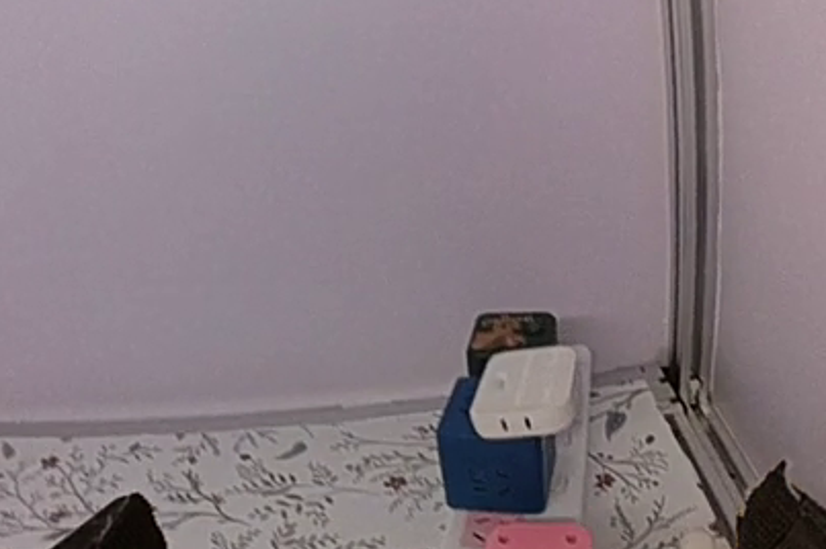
Query: Horizontally, is the gripper to the left or right of the blue cube socket in the frame?
Result: left
Query: So if the white plug located at (x=525, y=392) were to go to where the blue cube socket located at (x=492, y=474) is, what's that move in the camera's left/right, up/down and forward/back?
Result: left: 1.6 cm, down: 5.0 cm and forward: 0.5 cm
